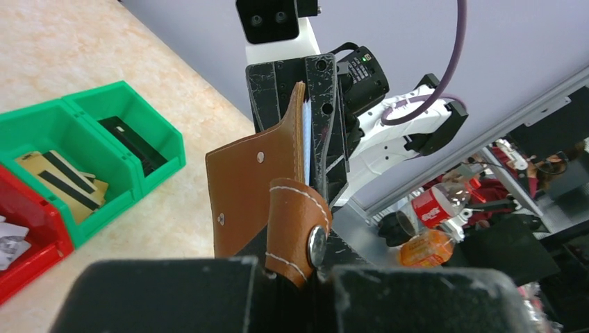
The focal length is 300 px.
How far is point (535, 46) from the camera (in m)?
0.691
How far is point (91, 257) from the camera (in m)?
0.412
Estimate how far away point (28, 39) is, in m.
0.546
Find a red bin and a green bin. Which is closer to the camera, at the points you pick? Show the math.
Red bin: pixel (38, 258), depth ≈ 33.9 cm
Green bin: pixel (149, 170), depth ≈ 51.9 cm
Comparison: 33.9 < 51.9
Closer: red bin
